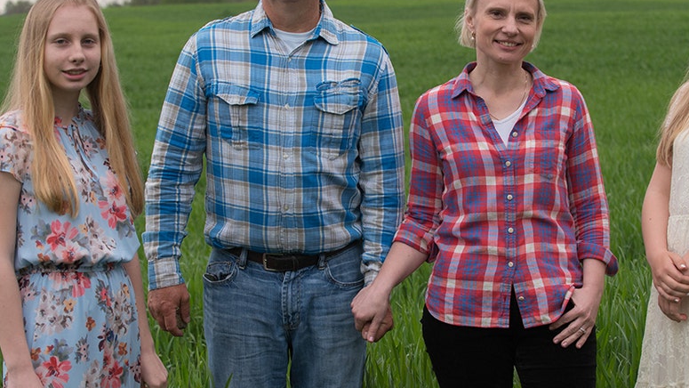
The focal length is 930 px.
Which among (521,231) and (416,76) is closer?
(521,231)

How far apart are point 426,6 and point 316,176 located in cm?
4933

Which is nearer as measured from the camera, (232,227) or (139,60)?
(232,227)

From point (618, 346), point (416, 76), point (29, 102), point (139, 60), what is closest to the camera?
point (29, 102)

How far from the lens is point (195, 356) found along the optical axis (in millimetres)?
4538

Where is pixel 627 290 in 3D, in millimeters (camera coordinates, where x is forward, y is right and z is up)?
(4616, 1410, -481)

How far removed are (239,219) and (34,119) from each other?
657mm

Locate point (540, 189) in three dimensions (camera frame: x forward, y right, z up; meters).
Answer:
(2.73, 0.58, 0.01)

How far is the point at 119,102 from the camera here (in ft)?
9.45

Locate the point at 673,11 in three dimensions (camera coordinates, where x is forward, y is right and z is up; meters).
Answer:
(37.78, 13.50, 7.50)

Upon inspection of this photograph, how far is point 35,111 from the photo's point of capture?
104 inches

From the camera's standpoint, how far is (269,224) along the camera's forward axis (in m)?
2.83

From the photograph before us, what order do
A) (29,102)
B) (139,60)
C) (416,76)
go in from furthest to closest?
(139,60) > (416,76) > (29,102)

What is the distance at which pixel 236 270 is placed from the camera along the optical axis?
2882mm

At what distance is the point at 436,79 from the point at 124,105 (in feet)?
56.2

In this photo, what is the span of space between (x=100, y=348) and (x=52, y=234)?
348 millimetres

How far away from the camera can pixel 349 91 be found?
2.82m

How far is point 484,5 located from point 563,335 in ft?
3.25

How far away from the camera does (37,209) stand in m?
2.58

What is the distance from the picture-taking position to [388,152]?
2919 millimetres

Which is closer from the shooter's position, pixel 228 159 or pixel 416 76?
pixel 228 159

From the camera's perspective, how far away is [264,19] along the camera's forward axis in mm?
2848

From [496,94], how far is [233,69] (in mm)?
803
